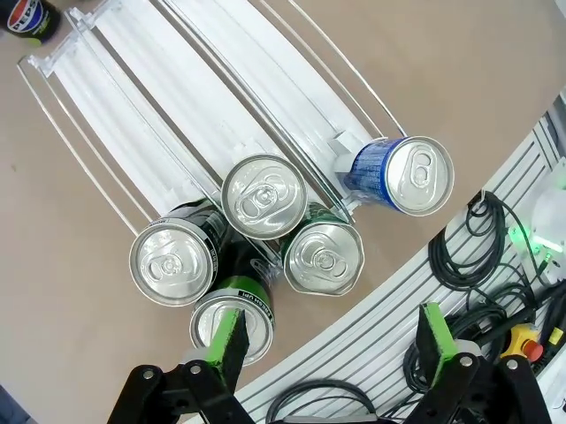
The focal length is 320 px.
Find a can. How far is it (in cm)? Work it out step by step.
Pixel: (263, 196)
Edges: (234, 167), (294, 227)
Apparent size = √((294 - 234)² + (227 - 167)²) = 85 px
Actual size ≈ 5.0 cm
Depth = focal length × actual size / apparent size = 320 × 5.0 / 85 = 18.8 cm
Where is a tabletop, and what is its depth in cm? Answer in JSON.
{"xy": [442, 63], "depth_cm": 31.5}
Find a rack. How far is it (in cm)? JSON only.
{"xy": [168, 93], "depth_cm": 29.5}
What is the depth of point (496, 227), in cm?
49.5
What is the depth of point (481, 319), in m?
0.49
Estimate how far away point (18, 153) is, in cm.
29.7
